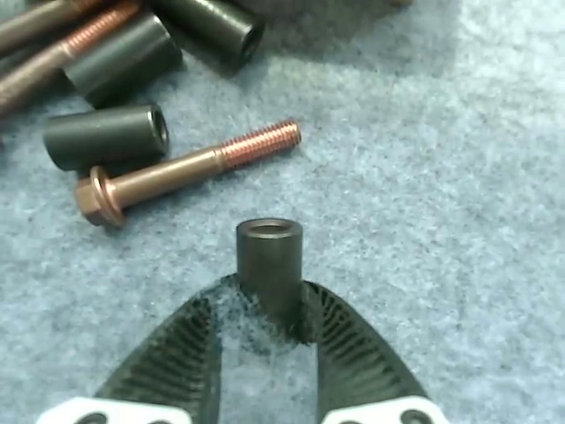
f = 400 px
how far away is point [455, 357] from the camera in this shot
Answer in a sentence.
That's 142 mm.
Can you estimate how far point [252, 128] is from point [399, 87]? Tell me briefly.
roughly 55 mm
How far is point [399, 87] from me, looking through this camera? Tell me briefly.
Estimated at 145 mm.
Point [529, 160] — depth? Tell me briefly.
146 mm.
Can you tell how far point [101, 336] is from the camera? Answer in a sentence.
It's roughly 136 mm from the lens.
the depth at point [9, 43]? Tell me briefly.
128 mm, roughly.
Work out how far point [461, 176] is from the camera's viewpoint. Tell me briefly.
Close to 145 mm.
